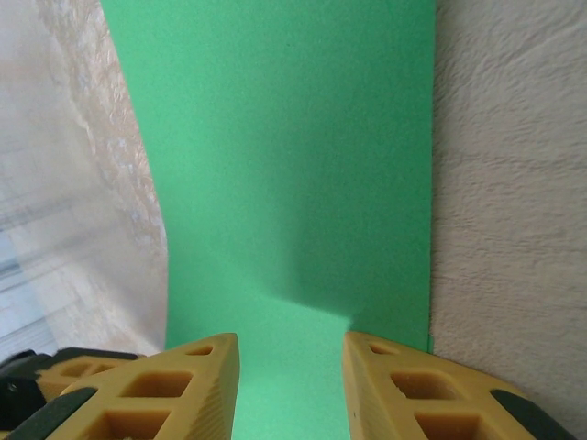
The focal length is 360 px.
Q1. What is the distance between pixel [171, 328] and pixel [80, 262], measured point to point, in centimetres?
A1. About 13.1 cm, straight-line.

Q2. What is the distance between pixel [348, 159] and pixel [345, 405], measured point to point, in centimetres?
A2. About 7.2 cm, straight-line.

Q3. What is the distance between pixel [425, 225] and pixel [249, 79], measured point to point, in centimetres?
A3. About 4.9 cm, straight-line.

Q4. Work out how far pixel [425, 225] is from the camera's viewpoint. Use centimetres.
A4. Close to 6.6 cm.

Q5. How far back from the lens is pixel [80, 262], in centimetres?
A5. Roughly 26.4 cm.

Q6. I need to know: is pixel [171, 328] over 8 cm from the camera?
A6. yes

